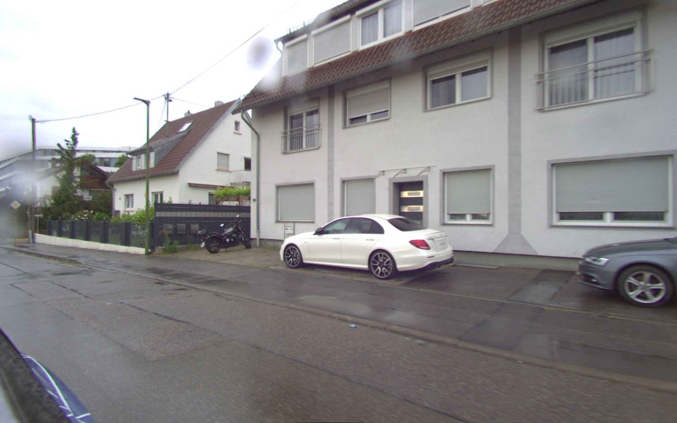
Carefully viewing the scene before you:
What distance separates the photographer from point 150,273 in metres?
14.3

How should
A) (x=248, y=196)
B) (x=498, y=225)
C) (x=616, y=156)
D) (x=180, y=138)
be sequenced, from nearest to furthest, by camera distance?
(x=616, y=156), (x=498, y=225), (x=248, y=196), (x=180, y=138)

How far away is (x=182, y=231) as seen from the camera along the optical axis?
15.2 meters

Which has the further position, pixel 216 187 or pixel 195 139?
pixel 195 139

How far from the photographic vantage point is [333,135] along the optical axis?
12910 millimetres

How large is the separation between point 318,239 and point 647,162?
752 centimetres

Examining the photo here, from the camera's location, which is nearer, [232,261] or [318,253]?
[318,253]

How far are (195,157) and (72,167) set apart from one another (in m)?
25.6

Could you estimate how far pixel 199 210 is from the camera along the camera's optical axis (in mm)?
15922

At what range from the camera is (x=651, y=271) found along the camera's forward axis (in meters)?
5.32

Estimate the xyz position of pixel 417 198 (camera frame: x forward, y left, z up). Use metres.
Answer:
(11.17, -2.66, 0.35)

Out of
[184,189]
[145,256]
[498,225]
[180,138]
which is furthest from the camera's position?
[180,138]

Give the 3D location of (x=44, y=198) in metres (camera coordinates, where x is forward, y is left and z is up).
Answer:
(35.49, 29.09, 1.10)

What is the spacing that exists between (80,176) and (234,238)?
121 feet

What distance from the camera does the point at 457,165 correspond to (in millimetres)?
9982

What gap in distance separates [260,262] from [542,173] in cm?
803

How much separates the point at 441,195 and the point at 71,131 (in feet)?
142

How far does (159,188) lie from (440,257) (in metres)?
20.5

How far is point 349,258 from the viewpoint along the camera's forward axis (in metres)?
8.60

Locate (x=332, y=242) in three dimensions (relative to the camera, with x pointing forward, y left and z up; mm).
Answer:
(8900, 19, -788)

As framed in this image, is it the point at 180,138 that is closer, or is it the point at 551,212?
the point at 551,212

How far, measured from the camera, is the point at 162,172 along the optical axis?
21651 millimetres

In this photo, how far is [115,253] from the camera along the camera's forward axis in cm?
1487
